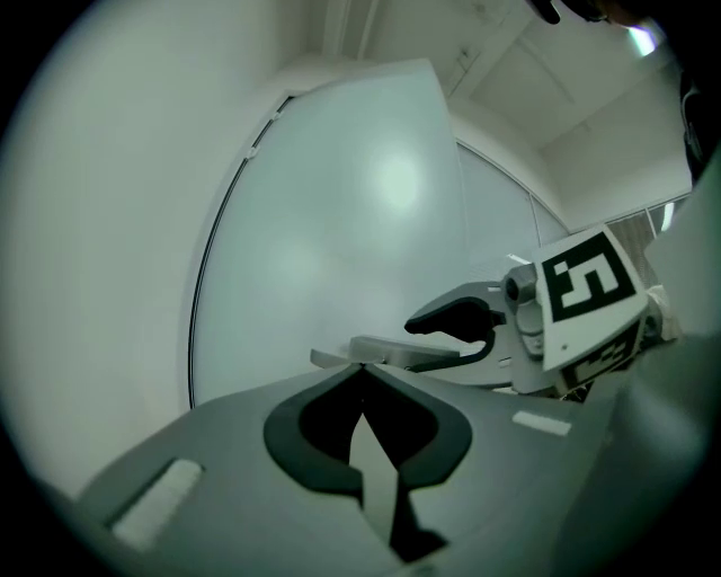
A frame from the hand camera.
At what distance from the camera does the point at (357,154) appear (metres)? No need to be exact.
0.72 metres

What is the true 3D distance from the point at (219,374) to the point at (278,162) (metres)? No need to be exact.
0.94 metres

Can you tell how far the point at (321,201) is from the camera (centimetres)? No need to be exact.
66 centimetres

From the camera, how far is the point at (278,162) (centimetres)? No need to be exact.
64 centimetres

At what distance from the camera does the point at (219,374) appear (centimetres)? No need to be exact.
50 centimetres

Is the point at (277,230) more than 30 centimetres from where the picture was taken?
yep

